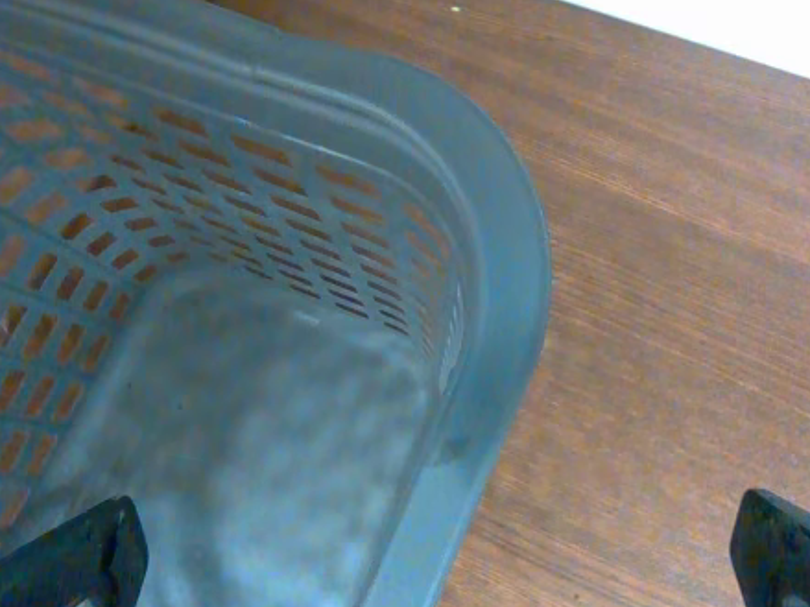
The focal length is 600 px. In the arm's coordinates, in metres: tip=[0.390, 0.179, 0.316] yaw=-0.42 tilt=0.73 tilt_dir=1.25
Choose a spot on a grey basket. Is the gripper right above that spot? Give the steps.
Grey basket: at (202, 273)
Spot straight below the gripper: (453, 514)
Offset right in the image ≈ -0.199 m
Offset up in the image ≈ 0.150 m
Image right, in the arm's axes = (cos(yaw), sin(yaw)) = (cos(-0.42), sin(-0.42)) = (0.913, -0.408)
Image up, in the arm's axes = (-sin(yaw), cos(yaw)) = (0.408, 0.913)
Move = offset right × image right + offset up × image up = -0.199 × (0.913, -0.408) + 0.150 × (0.408, 0.913) = (-0.120, 0.218) m
Target = tip + move = (0.390, 0.179) + (-0.120, 0.218) = (0.270, 0.397) m
Distance to move = √((-0.120)² + 0.218²) = 0.249 m
Lined up (within 0.02 m)? 0.249 ≥ 0.02, so no
